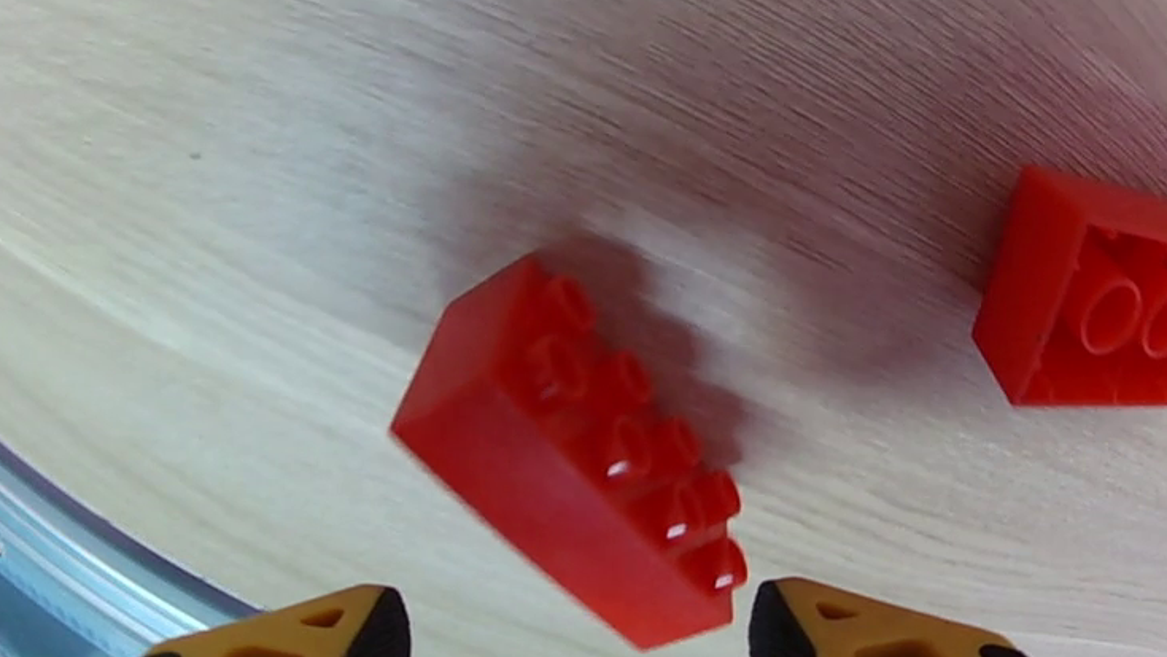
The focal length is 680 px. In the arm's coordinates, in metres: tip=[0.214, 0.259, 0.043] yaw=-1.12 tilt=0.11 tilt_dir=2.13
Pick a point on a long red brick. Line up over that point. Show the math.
Long red brick: pixel (581, 479)
Going straight down, the gripper lands at: (590, 583)
Offset right in the image ~ -0.001 m
Offset up in the image ~ 0.023 m
Image right, in the arm's axes = (cos(yaw), sin(yaw)) = (cos(-1.12), sin(-1.12)) = (0.436, -0.900)
Image up, in the arm's axes = (-sin(yaw), cos(yaw)) = (0.900, 0.436)
Move = offset right * image right + offset up * image up = -0.001 * (0.436, -0.900) + 0.023 * (0.900, 0.436) = (0.020, 0.011) m
New position = tip + move = (0.214, 0.259) + (0.020, 0.011) = (0.234, 0.270) m
Distance to move = sqrt(0.020**2 + 0.011**2) = 0.023 m
Already lined up (within 0.02 m)? 0.023 >= 0.02, so no
